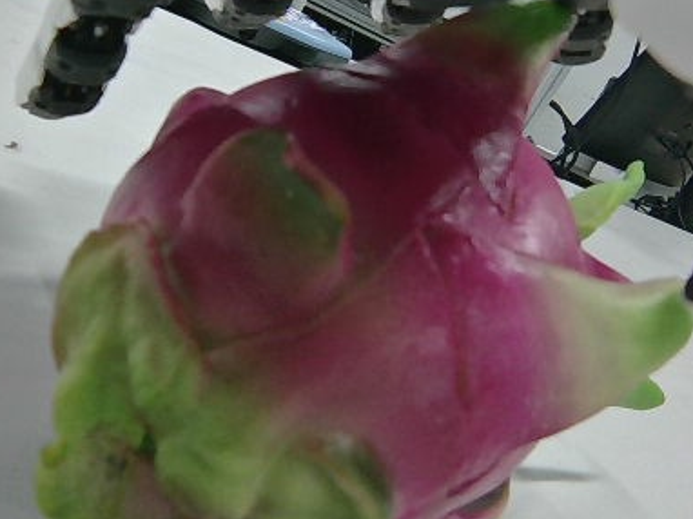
3D dist the spot at (483, 57) to the spot at (60, 156) (m) = 0.186
the spot at (503, 362) distance from viewpoint (m) = 0.140
camera depth of the spot at (492, 40) (m) = 0.169
closest between the spot at (483, 57) and the spot at (419, 213) = spot at (419, 213)
